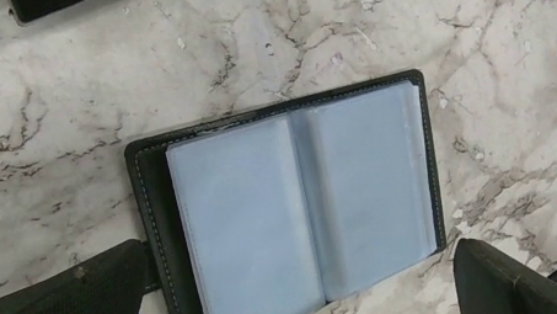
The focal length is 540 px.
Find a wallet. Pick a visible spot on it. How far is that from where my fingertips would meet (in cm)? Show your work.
Where the fingertips would meet: at (299, 250), depth ≈ 14.9 cm
Wallet: at (287, 190), depth ≈ 24.0 cm
Forward = object depth - fingertip depth = 24.0 - 14.9 = 9.1 cm
Right of the fingertips ≈ -1.0 cm
Down from the fingertips ≈ -1.6 cm
Straight-line distance = √(forward² + right² + down²) = √(9.1² + (-1.0)² + (-1.6)²) = 9.3 cm
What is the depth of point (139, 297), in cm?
14.3
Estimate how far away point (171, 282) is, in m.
0.219
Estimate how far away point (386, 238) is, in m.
0.274
